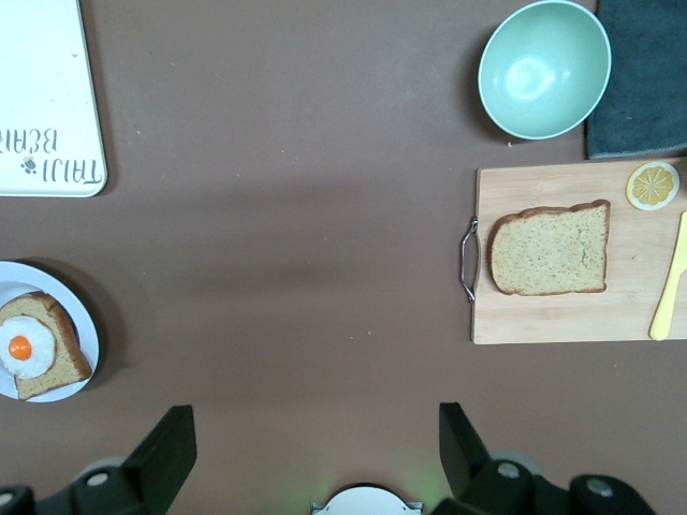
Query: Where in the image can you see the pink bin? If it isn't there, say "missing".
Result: missing
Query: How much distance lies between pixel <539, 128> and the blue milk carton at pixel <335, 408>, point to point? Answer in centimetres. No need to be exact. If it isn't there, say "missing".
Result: missing
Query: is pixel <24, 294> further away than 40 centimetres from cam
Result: Yes
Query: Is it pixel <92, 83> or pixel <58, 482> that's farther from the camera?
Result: That's pixel <58, 482>.
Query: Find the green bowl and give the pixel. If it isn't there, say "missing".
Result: <544, 70>
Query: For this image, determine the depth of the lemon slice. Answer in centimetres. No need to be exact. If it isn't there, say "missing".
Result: The lemon slice sits about 49 centimetres away.
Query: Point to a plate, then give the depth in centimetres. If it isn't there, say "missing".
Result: <84, 341>, 58 centimetres
